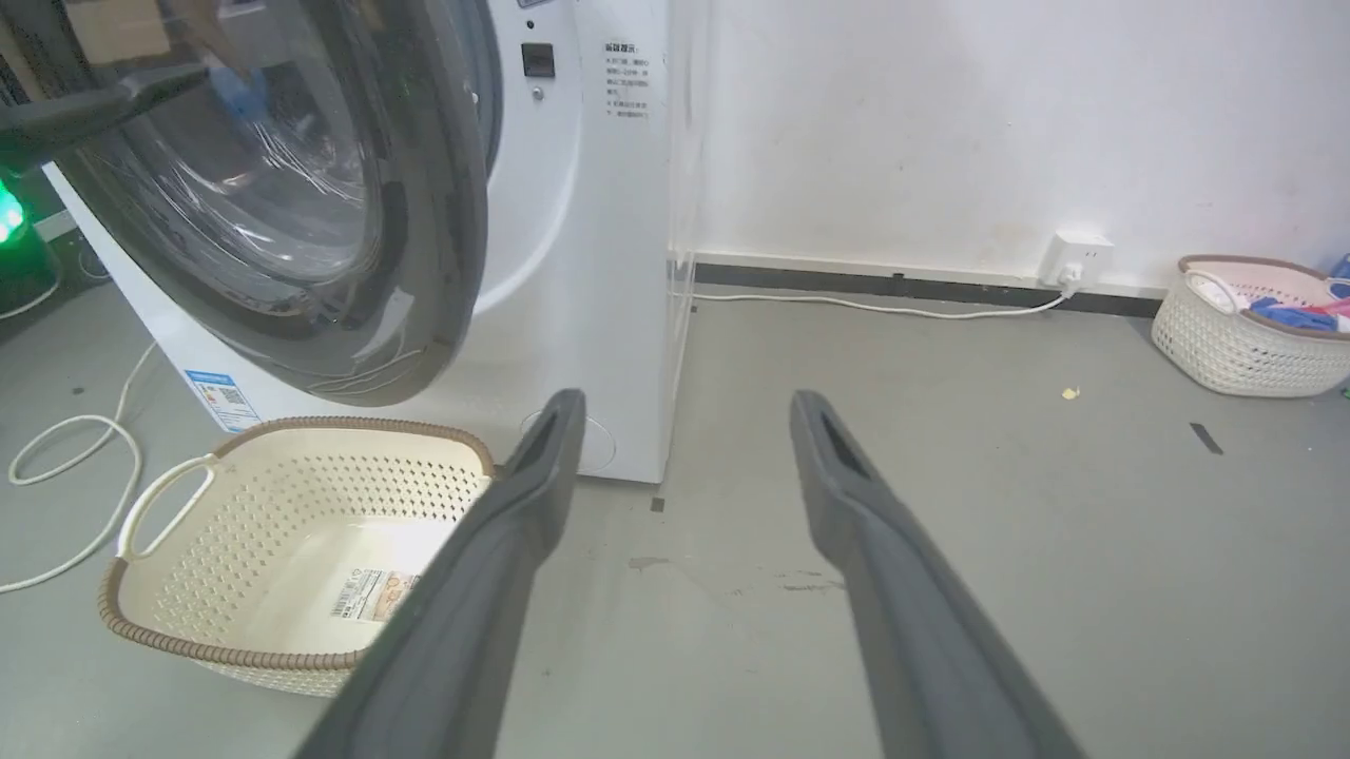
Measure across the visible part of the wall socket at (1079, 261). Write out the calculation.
Actual size ≈ 11.5 cm
Edges: (1044, 258), (1110, 264)
Apparent size = √((1110 - 1044)² + (264 - 258)²) = 66 px
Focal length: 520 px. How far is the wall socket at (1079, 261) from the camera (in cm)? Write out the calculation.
Depth = focal length × actual size / apparent size = 520 × 11.5 / 66 = 90.6 cm
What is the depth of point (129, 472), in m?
0.67
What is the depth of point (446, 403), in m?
0.59
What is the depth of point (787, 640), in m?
0.53
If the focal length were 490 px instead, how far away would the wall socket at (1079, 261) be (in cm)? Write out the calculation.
Depth = focal length × actual size / apparent size = 490 × 11.5 / 66 = 85.4 cm
